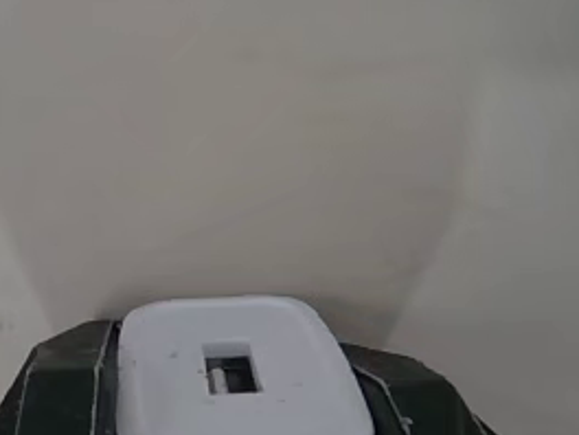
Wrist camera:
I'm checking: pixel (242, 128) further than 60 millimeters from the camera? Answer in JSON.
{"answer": true}

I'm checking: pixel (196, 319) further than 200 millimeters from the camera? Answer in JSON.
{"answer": false}

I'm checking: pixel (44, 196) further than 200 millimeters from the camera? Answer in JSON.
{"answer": false}

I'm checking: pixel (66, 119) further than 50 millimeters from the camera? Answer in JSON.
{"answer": true}

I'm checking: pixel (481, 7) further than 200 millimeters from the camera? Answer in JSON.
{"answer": false}

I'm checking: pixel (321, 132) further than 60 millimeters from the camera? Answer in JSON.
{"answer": true}

